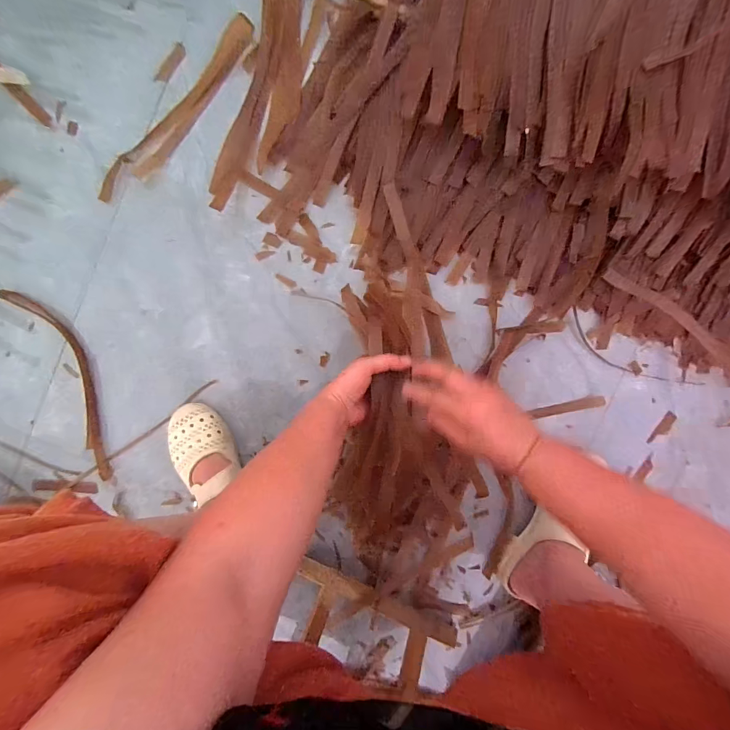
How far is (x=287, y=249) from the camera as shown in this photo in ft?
1.757

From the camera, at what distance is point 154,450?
0.548 meters

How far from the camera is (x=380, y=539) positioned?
0.568 meters

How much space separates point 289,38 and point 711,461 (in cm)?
91.9

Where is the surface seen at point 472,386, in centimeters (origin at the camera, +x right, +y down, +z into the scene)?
(10.9, 2.2, 37.2)

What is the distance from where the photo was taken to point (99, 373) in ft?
1.760

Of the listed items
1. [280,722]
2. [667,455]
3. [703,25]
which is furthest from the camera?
[667,455]

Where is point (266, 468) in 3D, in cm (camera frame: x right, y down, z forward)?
(-8.7, 9.1, 31.6)

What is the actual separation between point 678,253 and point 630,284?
7.3 cm

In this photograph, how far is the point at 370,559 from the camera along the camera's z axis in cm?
56.9

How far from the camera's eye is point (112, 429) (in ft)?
1.756

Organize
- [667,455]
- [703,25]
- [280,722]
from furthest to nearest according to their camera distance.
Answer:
[667,455] → [703,25] → [280,722]

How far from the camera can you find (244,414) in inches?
21.03

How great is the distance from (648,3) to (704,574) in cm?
60.3

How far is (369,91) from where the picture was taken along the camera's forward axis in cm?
48.8

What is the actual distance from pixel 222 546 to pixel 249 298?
36.9cm

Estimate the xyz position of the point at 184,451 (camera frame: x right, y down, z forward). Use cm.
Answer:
(-25.7, 12.2, 50.8)

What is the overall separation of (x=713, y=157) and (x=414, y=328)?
426 millimetres

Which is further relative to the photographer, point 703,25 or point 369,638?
point 369,638

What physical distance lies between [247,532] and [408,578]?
40.1cm

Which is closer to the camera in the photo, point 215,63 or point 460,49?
point 460,49

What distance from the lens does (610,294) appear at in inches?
21.59
